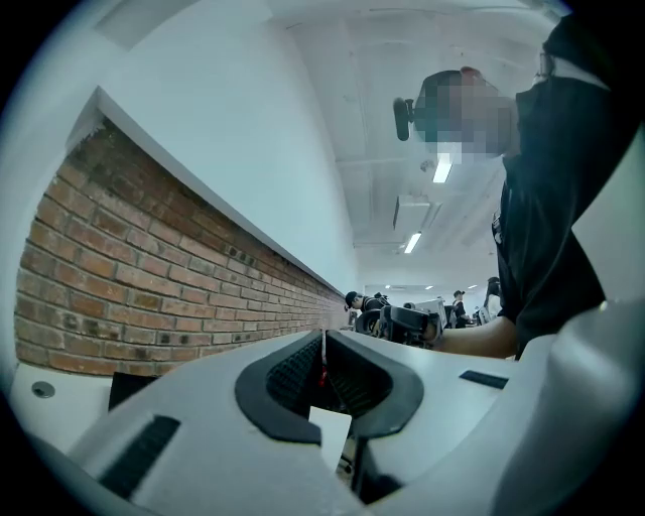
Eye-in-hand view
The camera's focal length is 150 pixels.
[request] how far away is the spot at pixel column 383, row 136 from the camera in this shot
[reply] about 1.64 meters
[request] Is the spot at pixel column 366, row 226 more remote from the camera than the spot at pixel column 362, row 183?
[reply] yes
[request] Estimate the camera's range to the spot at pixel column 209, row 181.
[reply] about 0.40 meters
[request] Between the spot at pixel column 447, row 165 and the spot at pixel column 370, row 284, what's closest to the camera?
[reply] the spot at pixel column 447, row 165
